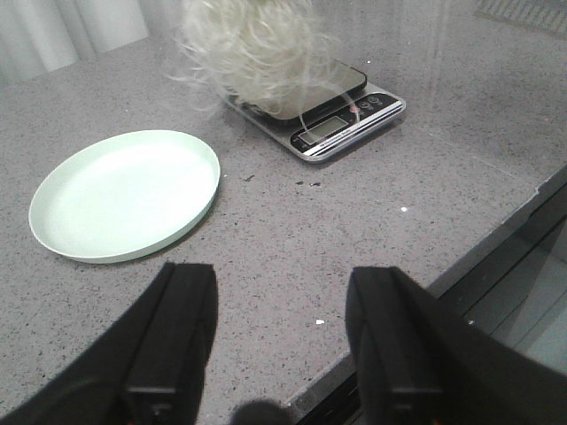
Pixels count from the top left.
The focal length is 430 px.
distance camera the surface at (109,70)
67.5 cm or so.
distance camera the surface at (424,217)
38.9 cm or so.
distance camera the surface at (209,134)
51.7 cm or so.
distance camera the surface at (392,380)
7.7 cm or so.
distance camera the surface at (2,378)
31.5 cm or so.
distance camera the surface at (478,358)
7.2 cm or so.
